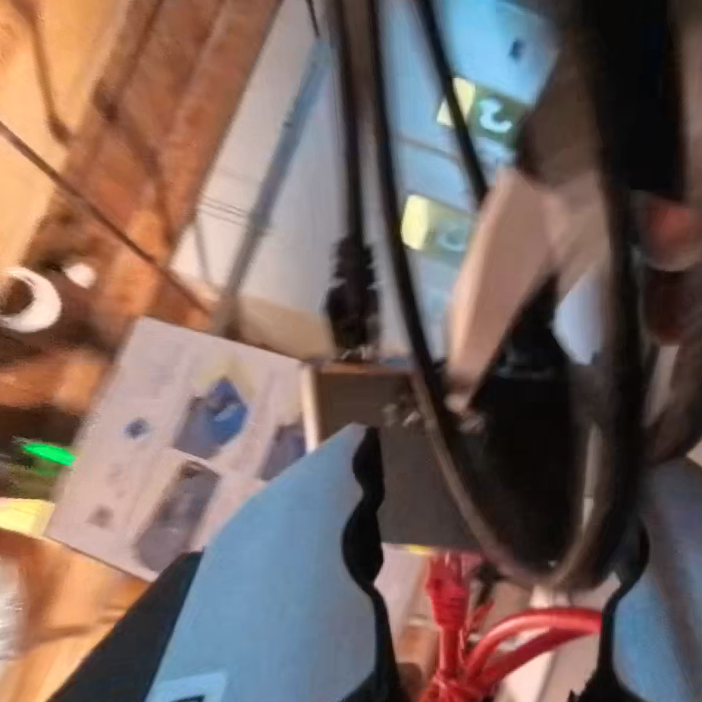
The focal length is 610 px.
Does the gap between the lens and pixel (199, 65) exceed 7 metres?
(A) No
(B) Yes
(A)
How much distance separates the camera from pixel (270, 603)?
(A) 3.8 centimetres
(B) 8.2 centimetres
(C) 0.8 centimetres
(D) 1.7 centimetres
(B)
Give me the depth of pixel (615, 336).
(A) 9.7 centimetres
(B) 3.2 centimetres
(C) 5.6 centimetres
(A)
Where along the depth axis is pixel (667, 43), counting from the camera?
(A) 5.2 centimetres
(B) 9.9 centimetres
(B)
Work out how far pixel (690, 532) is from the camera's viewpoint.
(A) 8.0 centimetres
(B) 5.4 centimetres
(A)
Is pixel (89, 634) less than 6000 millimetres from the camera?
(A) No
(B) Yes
(B)
